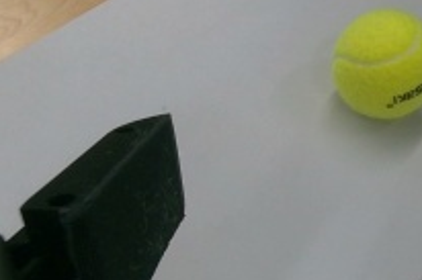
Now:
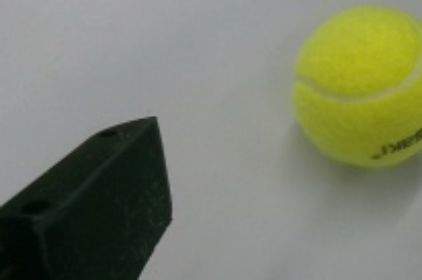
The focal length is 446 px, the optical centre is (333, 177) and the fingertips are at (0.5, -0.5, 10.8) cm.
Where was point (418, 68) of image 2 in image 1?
[416, 44]
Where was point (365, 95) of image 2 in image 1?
[381, 60]
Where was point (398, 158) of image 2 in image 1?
[405, 109]
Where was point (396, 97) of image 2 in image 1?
[402, 61]
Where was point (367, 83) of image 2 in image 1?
[382, 53]
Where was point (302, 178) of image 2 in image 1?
[337, 130]
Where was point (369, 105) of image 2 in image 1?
[384, 67]
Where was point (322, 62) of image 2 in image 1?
[353, 42]
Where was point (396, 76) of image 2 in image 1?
[401, 48]
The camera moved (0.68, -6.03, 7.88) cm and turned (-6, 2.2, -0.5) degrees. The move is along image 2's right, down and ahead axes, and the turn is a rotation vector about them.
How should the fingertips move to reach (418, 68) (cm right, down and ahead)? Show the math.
In image 1: (416, 44)
Lens distortion: small
With the camera's turn undone = (416, 44) rotated by (6, -2.2, 0.5) degrees = (403, -7)
Disparity in y = -7 - 68 = -75 px
Pixels from centre = -7 - 177 = -184 px
Depth = (focal length * move down - pixels from centre * move ahead) / disparity = (446 * (-6.03) - (-184) * 7.88) / (-75) = (-2689.38 - (-1449.92)) / (-75) = -1239.46 / (-75) = 16.5 cm
Right of the camera = (x - centre x) * depth / focal length = (418 - 333) * 16.5 / 446 = 3.1 cm
Down from the camera = (y - centre y) * depth / focal length = (68 - 177) * 16.5 / 446 = -4.0 cm
From the fingertips = (right, down, depth) - fingertips = (3.1, -4.0, 16.5) - (0.5, -0.5, 10.8) = (2.6, -3.5, 5.7) cm
Would the fingertips close on that exact spot? no
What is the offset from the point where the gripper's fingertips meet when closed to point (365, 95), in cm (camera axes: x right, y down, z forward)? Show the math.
In image 1: (381, 60)
Lens distortion: small
With the camera's turn undone = (381, 60) rotated by (6, -2.2, 0.5) degrees = (366, 9)
Disparity in y = 9 - 95 = -86 px
Pixels from centre = 9 - 177 = -168 px
Depth = (focal length * move down - pixels from centre * move ahead) / disparity = (446 * (-6.03) - (-168) * 7.88) / (-86) = (-2689.38 - (-1323.84)) / (-86) = -1365.54 / (-86) = 15.9 cm
Right of the camera = (x - centre x) * depth / focal length = (365 - 333) * 15.9 / 446 = 1.1 cm
Down from the camera = (y - centre y) * depth / focal length = (95 - 177) * 15.9 / 446 = -2.9 cm
From the fingertips = (right, down, depth) - fingertips = (1.1, -2.9, 15.9) - (0.5, -0.5, 10.8) = (0.6, -2.4, 5.1) cm
Would the fingertips close on that exact spot? no
